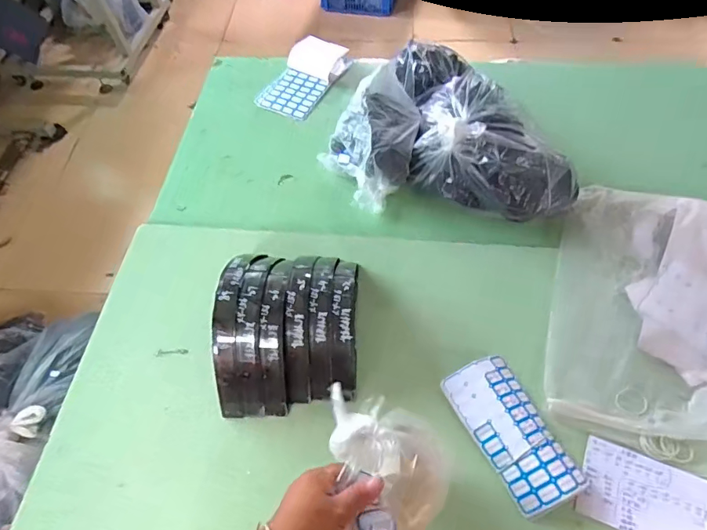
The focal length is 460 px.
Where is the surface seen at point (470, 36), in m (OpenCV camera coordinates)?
(0.553, -1.077, 2.187)

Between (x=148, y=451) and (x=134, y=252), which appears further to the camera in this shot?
(x=134, y=252)

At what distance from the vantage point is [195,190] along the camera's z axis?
0.899 m

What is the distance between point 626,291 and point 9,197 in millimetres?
2210

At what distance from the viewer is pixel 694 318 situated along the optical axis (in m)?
0.700

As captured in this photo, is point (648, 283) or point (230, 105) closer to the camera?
point (648, 283)

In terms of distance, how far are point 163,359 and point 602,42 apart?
2260mm

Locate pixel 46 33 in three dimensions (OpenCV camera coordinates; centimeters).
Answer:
(-151.6, -114.4, 229.1)

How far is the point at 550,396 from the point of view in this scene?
0.672 metres

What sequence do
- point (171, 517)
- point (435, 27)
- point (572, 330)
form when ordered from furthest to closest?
1. point (435, 27)
2. point (572, 330)
3. point (171, 517)

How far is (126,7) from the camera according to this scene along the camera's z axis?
216.9 centimetres

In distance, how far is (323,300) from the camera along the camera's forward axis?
0.653 meters

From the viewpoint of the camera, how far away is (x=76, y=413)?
0.690 meters

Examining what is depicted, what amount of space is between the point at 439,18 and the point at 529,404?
210.1 centimetres

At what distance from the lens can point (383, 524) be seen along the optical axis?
17.58 inches

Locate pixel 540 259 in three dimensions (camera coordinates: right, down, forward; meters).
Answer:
(0.321, -0.010, 0.796)

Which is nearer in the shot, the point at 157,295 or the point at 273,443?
the point at 273,443

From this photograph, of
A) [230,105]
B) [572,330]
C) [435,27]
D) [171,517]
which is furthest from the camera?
[435,27]

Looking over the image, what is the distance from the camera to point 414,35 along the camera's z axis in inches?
87.55

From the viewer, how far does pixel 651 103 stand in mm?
896

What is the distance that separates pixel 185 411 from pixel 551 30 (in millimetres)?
2222

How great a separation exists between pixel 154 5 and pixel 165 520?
2404 millimetres

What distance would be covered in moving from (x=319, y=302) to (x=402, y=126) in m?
0.362
